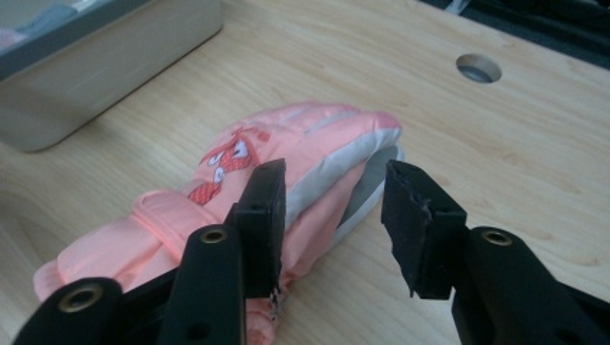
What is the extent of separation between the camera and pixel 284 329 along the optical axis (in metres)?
0.202

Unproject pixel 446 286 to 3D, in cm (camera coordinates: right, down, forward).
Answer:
(3.6, 2.9, 7.8)

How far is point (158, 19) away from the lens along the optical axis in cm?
28.5

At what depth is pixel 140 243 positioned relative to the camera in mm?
120

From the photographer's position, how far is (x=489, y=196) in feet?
0.853

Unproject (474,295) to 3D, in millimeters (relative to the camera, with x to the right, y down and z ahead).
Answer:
(36, 26, 65)

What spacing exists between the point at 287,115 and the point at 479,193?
18.0 centimetres

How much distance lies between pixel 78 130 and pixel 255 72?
0.175 m

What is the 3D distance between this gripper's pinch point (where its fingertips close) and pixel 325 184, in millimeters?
53

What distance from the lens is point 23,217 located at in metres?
0.236

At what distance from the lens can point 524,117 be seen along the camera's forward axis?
310 mm

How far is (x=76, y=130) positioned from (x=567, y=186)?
1.435 feet

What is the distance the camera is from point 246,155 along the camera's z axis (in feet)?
0.552

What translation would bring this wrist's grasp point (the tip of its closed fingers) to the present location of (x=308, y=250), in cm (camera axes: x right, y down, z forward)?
(-0.7, 3.6, 5.6)

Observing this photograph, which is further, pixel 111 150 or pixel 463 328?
pixel 111 150

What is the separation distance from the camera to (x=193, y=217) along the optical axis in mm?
133

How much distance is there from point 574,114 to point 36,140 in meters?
0.501

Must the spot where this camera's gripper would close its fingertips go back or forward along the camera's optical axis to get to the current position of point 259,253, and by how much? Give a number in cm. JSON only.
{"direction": "back", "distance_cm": 3.8}

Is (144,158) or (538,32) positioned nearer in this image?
(144,158)

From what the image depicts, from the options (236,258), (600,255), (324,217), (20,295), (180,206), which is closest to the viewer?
(236,258)

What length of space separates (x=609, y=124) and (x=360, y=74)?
0.822 feet

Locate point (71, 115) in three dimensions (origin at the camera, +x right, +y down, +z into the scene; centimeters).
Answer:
(-20.1, -4.9, 26.7)

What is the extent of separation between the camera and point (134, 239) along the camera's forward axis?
0.403ft

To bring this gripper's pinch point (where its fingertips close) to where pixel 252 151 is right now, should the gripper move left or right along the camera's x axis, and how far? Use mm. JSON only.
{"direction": "left", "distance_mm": 37}

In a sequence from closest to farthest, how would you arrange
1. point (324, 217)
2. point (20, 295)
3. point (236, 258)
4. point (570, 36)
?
point (236, 258), point (324, 217), point (20, 295), point (570, 36)

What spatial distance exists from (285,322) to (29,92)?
0.815ft
